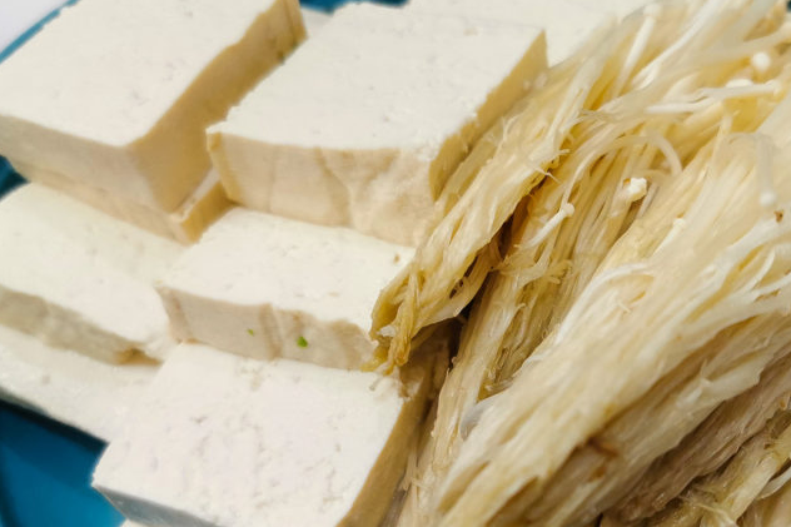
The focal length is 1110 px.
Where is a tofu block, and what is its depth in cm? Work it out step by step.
Position in the image: (373, 117)
Edge pixels: (225, 188), (543, 34)
Span in pixels = sqrt((543 - 225)**2 + (188 - 34)**2) = 353 px
True span ~ 5.8 cm
Depth = focal length * true span / span in pixels = 1110 * 5.8 / 353 = 18.2 cm
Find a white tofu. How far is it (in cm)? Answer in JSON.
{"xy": [135, 81], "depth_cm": 18.9}
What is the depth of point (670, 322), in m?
0.139
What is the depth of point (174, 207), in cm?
19.6
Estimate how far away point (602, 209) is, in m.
0.168
